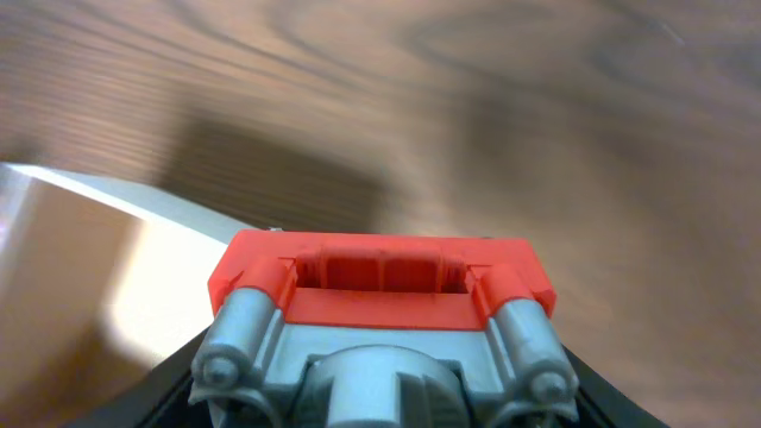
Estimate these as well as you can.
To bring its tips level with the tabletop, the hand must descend 7.3 inches.
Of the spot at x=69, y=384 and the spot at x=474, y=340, the spot at x=474, y=340 is higher.
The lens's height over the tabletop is 11.1 inches.
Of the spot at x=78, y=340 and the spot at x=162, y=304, the spot at x=162, y=304 is lower.
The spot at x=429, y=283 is 7.6 inches above the tabletop.
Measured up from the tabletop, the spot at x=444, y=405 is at 8.6 inches.
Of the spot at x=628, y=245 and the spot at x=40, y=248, the spot at x=628, y=245 is lower.
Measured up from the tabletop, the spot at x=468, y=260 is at 7.6 inches.
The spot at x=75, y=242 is 1.9 inches above the tabletop.
